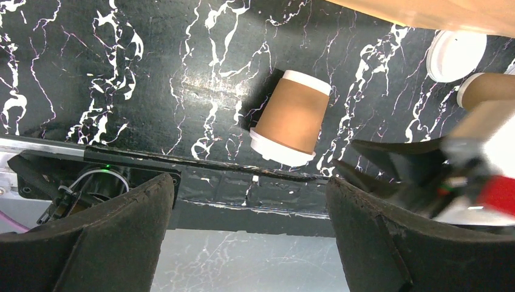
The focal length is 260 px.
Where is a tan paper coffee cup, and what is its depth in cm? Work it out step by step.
Location: (285, 133)
Edge pixels: (277, 160), (302, 73)
Apparent size = sqrt((302 - 277)**2 + (160 - 73)**2) = 91 px
Actual size ~ 10.9 cm
Distance = focal length * actual size / apparent size = 260 * 10.9 / 91 = 31.1 cm
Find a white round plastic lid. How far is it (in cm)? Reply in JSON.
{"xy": [457, 48], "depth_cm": 37.6}
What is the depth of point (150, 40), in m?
0.297
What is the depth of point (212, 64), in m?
0.326
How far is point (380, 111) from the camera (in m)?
0.419
